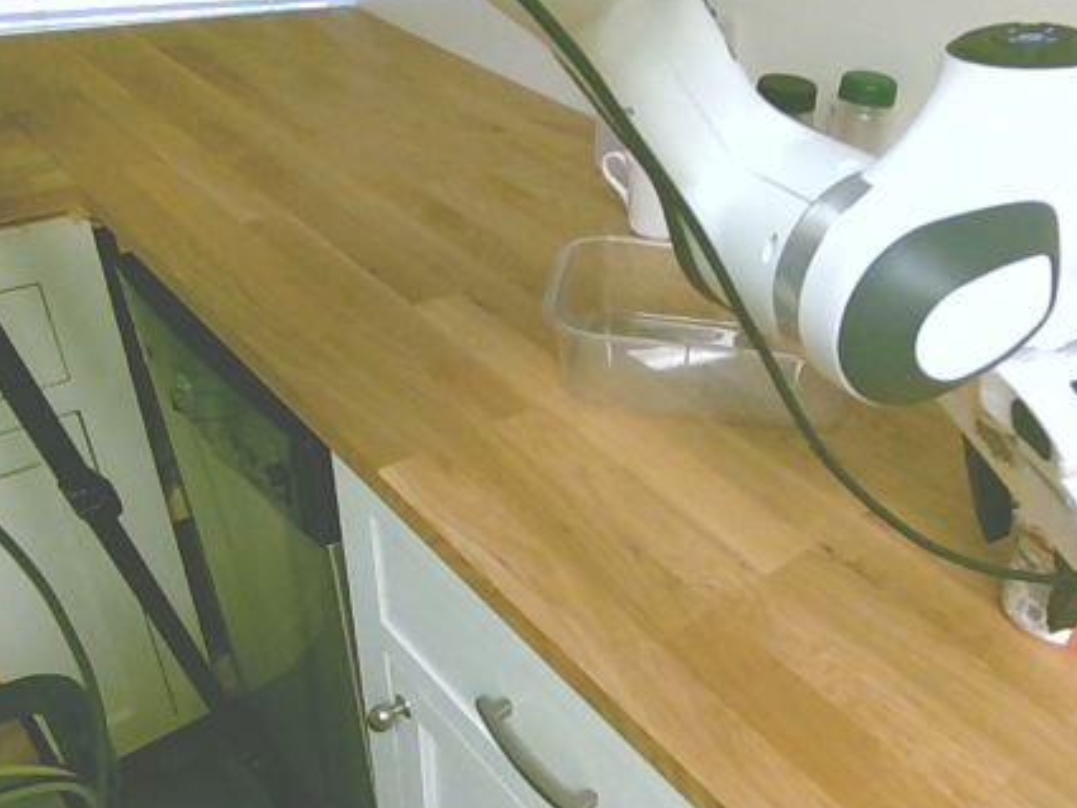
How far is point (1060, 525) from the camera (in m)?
0.513
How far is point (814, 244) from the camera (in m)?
0.409
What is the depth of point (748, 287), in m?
0.449
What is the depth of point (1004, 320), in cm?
40.7
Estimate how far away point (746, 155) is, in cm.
45.8
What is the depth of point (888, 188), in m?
0.400
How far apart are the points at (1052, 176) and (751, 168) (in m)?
0.129
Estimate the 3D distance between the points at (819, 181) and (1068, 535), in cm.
22.4
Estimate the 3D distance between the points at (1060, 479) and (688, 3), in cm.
27.1
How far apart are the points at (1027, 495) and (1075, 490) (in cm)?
8.0
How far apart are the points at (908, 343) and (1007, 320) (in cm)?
4.7
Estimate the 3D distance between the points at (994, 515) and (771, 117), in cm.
31.5
